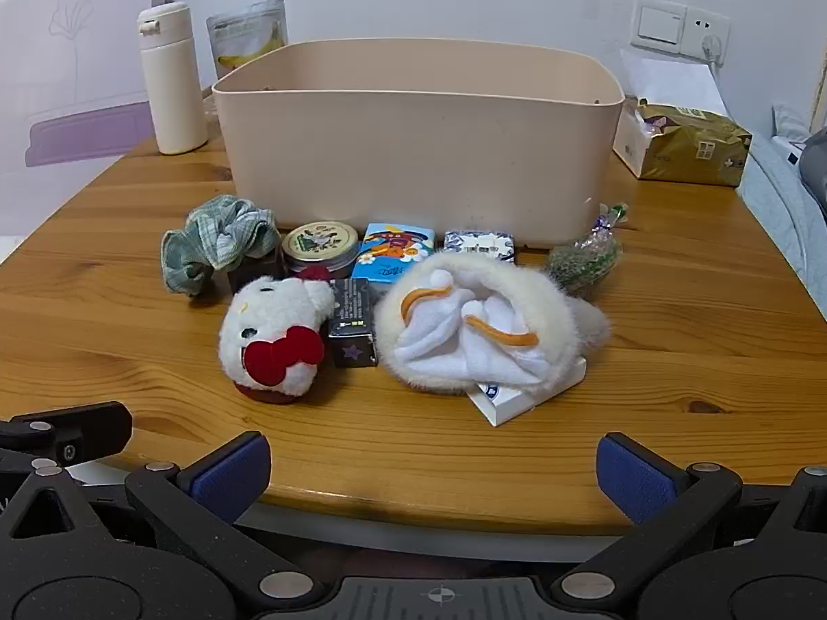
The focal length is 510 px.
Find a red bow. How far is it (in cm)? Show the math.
Position in the image: (268, 360)
Edge pixels: (247, 372), (320, 336)
Size in pixels = sqrt((320 - 247)^2 + (372 - 336)^2) = 81 px
True size ≈ 3.9 cm
Depth = focal length * true size / size in pixels = 510 * 3.9 / 81 = 24.6 cm
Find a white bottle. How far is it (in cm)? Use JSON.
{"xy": [165, 30], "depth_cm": 42.7}
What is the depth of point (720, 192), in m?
0.48
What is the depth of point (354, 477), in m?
0.23
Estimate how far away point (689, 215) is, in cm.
43.1
